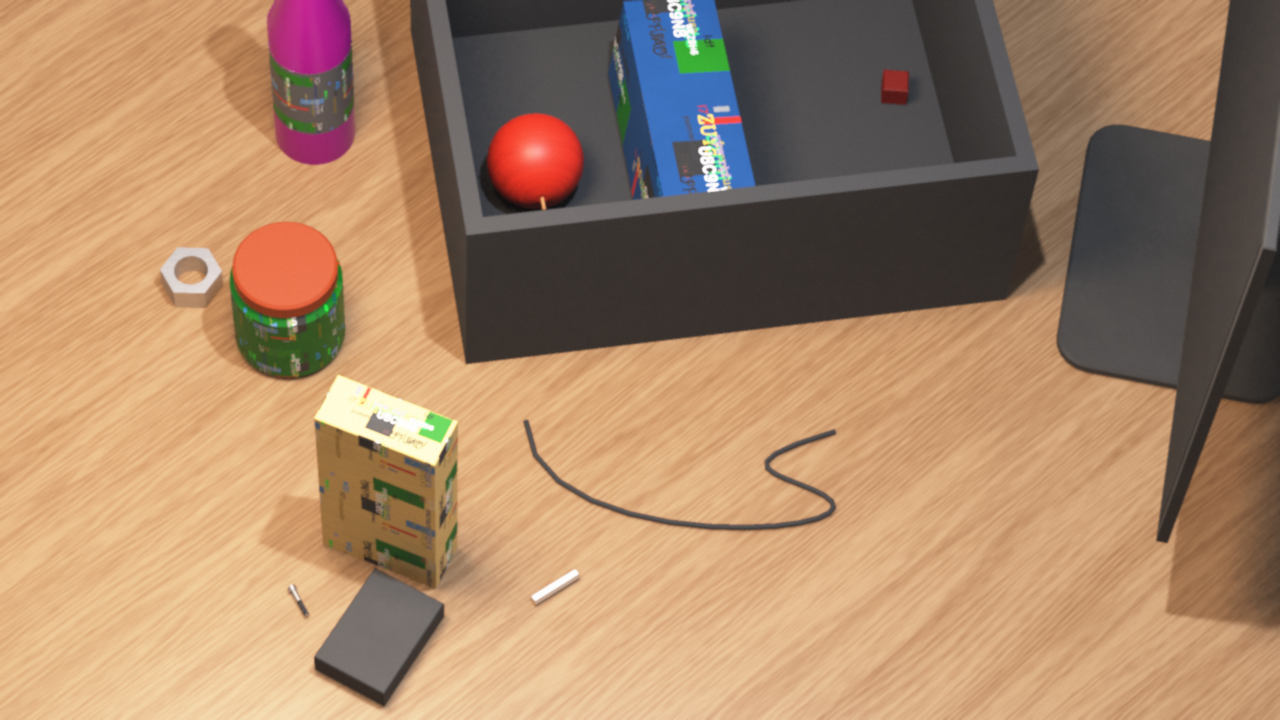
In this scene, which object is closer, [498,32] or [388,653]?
[388,653]

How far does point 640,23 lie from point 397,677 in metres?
0.527

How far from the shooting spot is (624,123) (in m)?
2.579

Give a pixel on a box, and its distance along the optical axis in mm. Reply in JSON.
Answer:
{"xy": [676, 100], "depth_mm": 2511}

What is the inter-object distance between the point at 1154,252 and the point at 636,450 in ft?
1.377

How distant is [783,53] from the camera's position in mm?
2651

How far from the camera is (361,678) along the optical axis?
234.3 cm

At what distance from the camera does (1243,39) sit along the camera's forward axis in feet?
7.867

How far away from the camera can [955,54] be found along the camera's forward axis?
2.557 meters

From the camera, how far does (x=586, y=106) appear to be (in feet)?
8.586

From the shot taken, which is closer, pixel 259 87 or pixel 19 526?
pixel 19 526

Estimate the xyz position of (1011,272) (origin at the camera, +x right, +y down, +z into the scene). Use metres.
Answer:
(0.269, -0.063, 2.516)

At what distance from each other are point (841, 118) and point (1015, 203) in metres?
0.229

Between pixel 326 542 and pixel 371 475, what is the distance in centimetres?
12.8

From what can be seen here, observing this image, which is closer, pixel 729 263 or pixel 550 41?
pixel 729 263

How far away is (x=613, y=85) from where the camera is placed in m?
2.609

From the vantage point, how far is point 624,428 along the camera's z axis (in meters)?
2.477

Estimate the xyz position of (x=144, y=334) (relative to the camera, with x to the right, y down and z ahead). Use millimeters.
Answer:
(-357, -18, 2499)
